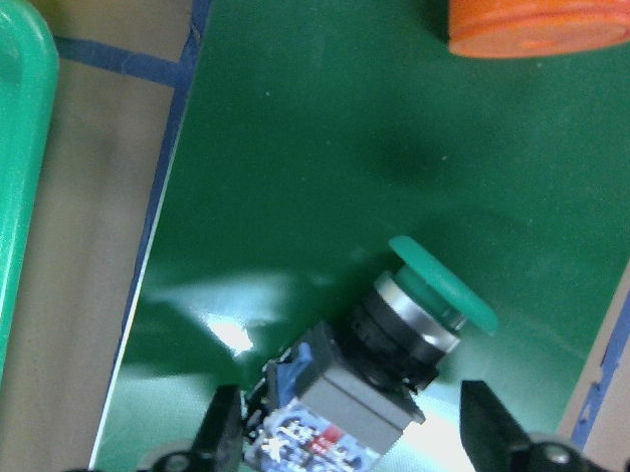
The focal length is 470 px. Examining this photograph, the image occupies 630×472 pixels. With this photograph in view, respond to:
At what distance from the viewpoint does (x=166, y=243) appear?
0.140 m

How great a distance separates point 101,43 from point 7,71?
39 mm

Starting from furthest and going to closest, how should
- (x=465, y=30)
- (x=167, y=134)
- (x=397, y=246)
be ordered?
(x=167, y=134) > (x=397, y=246) > (x=465, y=30)

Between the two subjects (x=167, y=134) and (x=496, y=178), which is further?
(x=167, y=134)

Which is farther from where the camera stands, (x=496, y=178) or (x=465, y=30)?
(x=496, y=178)

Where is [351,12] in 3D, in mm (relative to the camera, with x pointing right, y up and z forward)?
(10, 64, 134)

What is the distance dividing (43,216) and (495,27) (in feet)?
0.614

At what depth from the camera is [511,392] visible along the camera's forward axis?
0.158m

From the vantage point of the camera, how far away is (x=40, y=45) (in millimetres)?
165

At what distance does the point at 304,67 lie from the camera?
135 millimetres

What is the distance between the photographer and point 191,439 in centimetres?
15.1

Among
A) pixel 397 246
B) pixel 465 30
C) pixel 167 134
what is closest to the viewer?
pixel 465 30

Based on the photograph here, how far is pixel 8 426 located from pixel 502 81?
0.251m

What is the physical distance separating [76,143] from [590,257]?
7.89 inches

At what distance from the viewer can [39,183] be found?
0.197 meters

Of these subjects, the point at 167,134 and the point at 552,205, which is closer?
the point at 552,205

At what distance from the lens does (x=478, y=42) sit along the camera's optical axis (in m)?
0.121

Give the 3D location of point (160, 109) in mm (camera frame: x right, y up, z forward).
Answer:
(-65, 53, 198)

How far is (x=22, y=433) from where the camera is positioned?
216 mm

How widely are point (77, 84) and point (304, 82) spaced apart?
0.366 ft

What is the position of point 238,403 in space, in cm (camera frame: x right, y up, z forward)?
(-2.1, -4.7, 13.0)

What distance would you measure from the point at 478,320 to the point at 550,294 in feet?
0.118

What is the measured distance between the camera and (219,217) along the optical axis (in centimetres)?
14.1
